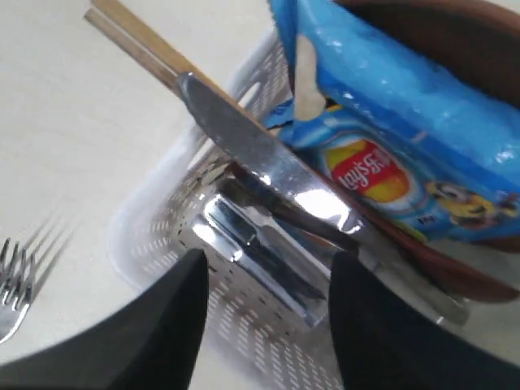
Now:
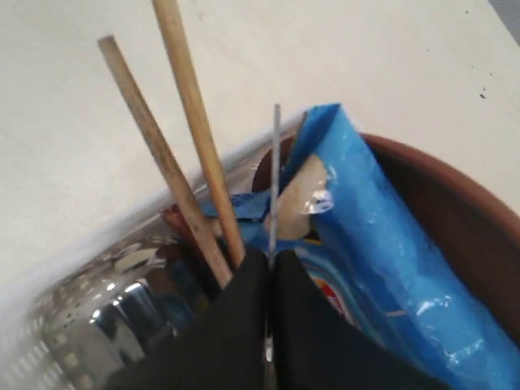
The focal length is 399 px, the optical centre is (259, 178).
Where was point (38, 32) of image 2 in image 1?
[79, 18]
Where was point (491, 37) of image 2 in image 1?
out of view
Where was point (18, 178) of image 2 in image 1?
[101, 143]
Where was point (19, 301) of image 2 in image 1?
[131, 238]
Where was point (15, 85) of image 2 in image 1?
[76, 68]
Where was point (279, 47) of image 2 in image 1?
out of view
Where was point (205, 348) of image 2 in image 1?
on the gripper
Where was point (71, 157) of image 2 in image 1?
[135, 115]
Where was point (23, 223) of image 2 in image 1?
[116, 177]
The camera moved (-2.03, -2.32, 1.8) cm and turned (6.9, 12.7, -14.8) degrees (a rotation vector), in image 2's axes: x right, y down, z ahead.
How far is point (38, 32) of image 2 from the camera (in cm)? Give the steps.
Match in image 1: (79, 18)
Lens distortion: small
With the camera's turn undone = (79, 18) rotated by (-6.9, -12.7, 14.8) degrees = (20, 1)
Parallax in y = 1 - 32 = -31 px
Pixels from centre = 1 - 178 = -177 px
Depth = (focal length * move down - pixels from centre * move ahead) / parallax = (399 * (-2.32) - (-177) * 1.8) / (-31) = (-925.68 - (-318.6)) / (-31) = -607.08 / (-31) = 19.6 cm
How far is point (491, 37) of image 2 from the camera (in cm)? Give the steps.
Match in image 1: out of view, so can't triangulate
Depth: about 29.9 cm
